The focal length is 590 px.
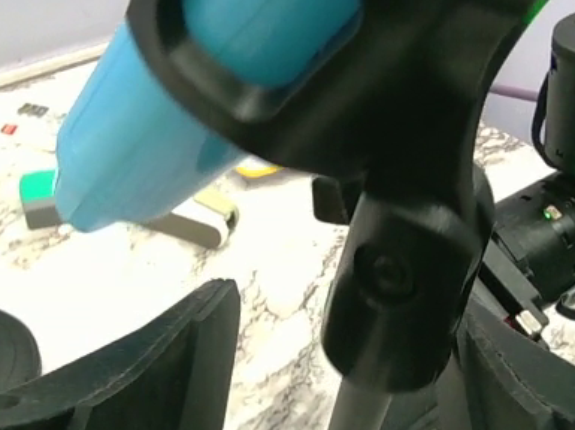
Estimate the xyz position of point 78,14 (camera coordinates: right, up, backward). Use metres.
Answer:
(-0.237, 0.230, -0.703)

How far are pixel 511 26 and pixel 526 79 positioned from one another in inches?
27.12

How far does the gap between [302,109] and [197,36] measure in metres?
0.019

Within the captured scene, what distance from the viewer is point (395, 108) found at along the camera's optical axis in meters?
0.078

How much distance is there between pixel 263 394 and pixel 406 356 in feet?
1.040

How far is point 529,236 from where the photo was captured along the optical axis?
0.250 m

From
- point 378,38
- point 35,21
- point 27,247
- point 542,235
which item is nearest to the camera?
point 378,38

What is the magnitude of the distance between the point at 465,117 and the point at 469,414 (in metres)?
0.051

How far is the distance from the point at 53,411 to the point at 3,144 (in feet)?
1.832

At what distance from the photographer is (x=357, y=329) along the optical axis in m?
0.104

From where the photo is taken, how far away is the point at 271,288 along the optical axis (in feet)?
1.560

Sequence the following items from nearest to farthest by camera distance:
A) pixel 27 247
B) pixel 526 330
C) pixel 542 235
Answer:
1. pixel 526 330
2. pixel 542 235
3. pixel 27 247

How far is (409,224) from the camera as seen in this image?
8.9cm

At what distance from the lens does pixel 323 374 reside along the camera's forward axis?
422mm

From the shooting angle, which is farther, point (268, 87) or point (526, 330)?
point (526, 330)

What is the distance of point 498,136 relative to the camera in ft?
2.324

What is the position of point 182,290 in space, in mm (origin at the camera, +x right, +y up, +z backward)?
(-79, -58, -464)

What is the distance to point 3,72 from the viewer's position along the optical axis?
655 millimetres

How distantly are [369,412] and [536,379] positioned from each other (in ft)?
0.190

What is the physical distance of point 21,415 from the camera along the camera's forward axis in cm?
6.7

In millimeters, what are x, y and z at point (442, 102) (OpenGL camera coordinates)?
(21, 15, -78)

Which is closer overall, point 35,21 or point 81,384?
point 81,384
